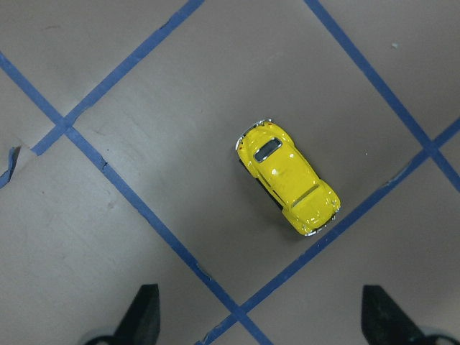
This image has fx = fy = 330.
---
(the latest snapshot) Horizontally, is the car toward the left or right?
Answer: Right
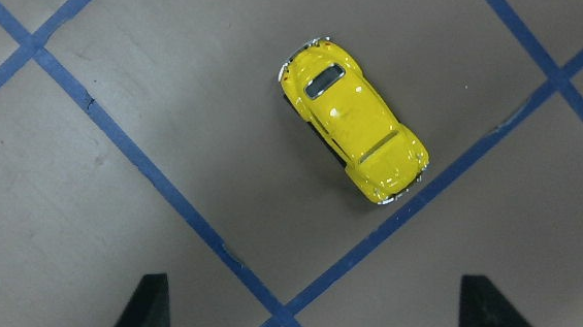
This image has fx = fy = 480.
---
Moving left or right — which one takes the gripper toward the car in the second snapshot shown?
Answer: Right
